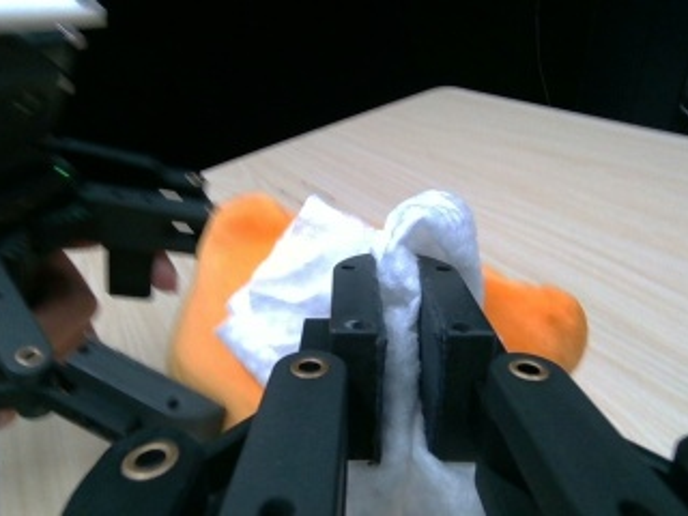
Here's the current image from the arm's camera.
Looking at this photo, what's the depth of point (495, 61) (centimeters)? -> 130.4
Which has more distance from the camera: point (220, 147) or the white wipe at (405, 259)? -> point (220, 147)
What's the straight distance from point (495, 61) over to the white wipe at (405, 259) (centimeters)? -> 139.0
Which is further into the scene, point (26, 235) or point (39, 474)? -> point (39, 474)
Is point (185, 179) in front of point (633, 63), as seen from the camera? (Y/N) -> Y
